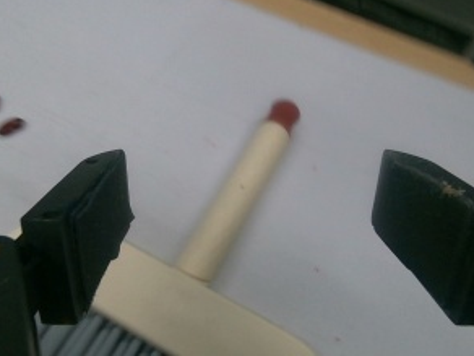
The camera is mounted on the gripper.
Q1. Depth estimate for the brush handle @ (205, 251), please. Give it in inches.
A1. 7.6 inches

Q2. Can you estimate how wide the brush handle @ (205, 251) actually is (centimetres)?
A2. 2.2 centimetres

